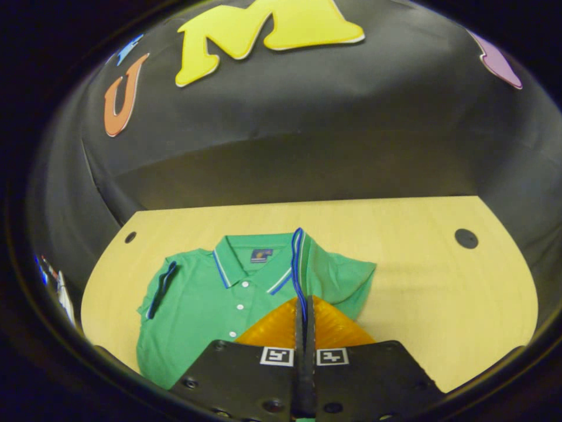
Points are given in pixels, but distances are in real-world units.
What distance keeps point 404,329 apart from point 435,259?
143 mm

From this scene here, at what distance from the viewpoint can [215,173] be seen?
1.247ft

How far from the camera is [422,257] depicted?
22.7 cm

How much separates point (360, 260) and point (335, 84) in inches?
12.02

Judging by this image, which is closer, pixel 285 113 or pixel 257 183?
pixel 285 113

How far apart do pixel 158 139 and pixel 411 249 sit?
0.573 m

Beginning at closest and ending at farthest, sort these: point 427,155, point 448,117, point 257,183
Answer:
point 448,117
point 427,155
point 257,183

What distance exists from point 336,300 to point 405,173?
291 mm

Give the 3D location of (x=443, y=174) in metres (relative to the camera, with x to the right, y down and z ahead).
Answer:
(0.330, -0.090, 0.271)

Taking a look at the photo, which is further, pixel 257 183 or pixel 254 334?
pixel 257 183

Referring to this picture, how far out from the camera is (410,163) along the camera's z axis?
0.275 metres

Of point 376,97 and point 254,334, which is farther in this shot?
point 376,97

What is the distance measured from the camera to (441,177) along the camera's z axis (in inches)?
10.97

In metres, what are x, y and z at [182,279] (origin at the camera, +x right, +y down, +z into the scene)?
(-0.181, 0.135, 0.282)

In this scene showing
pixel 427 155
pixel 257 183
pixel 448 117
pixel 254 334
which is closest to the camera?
pixel 254 334

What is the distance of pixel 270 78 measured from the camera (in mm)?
218

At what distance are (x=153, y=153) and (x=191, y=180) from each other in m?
0.139

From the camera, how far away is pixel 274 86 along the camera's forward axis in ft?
0.741

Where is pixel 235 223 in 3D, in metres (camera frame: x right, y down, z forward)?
(-0.102, 0.031, 0.405)

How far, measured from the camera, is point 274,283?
25.0 cm

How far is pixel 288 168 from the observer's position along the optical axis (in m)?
0.343

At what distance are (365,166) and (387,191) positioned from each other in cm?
9.2

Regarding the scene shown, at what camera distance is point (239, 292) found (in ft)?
0.822
